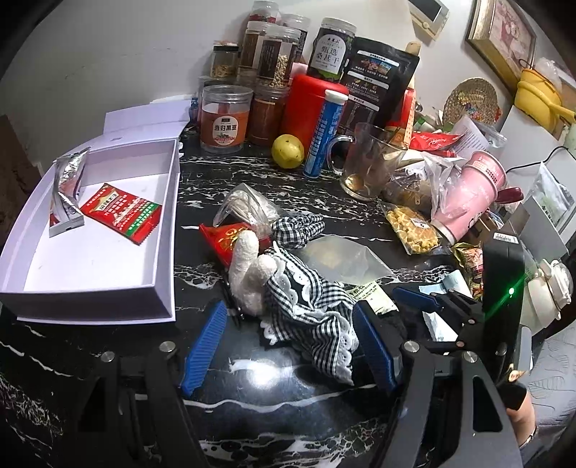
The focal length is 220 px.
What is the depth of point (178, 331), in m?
0.159
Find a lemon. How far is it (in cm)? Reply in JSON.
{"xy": [287, 148], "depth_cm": 31.6}
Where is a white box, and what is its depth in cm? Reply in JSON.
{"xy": [129, 158], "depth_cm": 23.5}
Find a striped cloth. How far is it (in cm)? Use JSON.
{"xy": [310, 311], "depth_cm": 14.5}
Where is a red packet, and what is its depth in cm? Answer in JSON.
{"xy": [130, 215], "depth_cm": 20.4}
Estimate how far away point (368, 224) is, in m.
0.309
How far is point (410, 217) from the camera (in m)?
0.299
